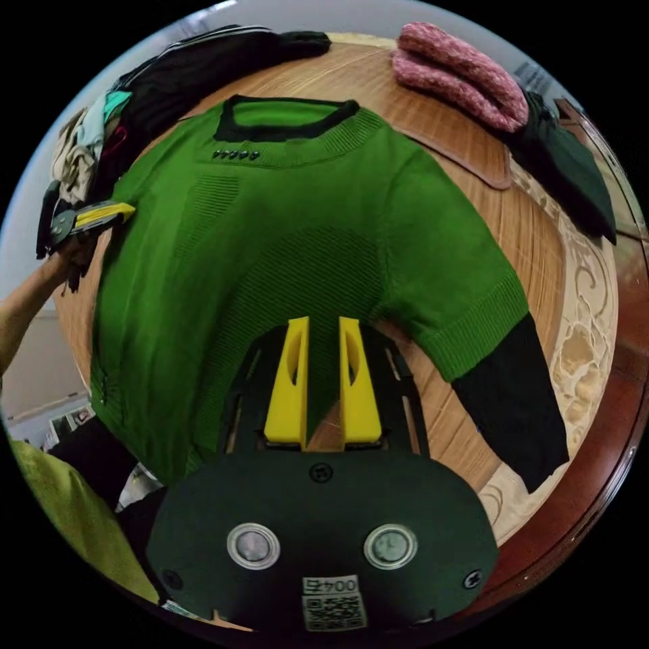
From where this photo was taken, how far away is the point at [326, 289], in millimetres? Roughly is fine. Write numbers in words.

Two hundred seven millimetres.

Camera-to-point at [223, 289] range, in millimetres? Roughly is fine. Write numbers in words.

Two hundred sixteen millimetres.

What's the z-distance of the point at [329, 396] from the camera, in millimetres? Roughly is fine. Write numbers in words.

Two hundred fourteen millimetres.

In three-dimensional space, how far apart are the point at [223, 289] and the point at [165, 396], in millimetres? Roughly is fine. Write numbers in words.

Two hundred twelve millimetres.

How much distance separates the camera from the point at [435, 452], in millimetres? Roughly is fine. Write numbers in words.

Two hundred thirteen millimetres.

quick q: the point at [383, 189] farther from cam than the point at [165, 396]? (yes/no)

No.

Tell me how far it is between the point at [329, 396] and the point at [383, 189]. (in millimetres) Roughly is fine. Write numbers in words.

Two hundred sixty-three millimetres.

